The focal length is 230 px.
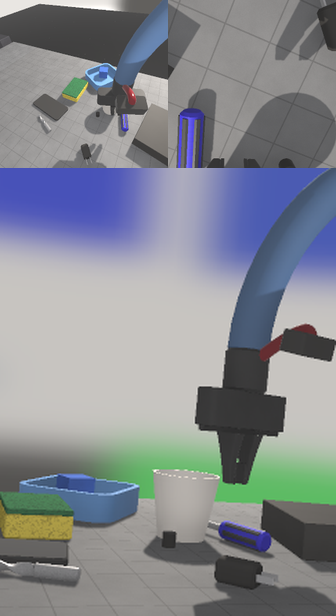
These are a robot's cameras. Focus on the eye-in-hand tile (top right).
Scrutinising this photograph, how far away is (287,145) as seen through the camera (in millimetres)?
231

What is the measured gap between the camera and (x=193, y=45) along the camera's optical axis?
0.21 m

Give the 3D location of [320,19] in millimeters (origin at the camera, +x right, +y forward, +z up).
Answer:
(58, 204, 56)

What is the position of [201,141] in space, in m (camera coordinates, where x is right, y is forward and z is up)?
(-0.047, 0.207, -0.053)

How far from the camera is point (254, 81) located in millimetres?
218

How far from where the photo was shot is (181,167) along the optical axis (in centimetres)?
20.2

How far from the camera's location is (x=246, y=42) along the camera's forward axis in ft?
0.69

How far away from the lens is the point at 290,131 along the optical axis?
22.9cm

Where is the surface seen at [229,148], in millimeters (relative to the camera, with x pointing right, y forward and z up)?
(-23, 227, -65)

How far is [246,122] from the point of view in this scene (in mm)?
224

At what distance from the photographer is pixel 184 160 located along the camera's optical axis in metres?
0.20

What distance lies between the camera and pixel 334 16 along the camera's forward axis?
0.19 metres
